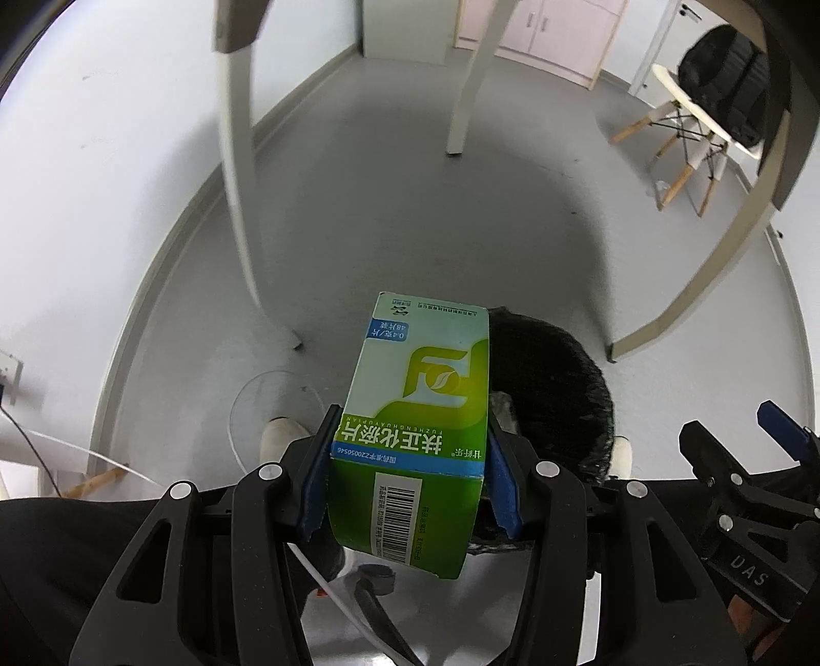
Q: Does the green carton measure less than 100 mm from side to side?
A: yep
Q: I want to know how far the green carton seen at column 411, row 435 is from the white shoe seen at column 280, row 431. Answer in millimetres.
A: approx. 452 mm
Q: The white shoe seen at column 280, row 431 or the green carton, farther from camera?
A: the white shoe
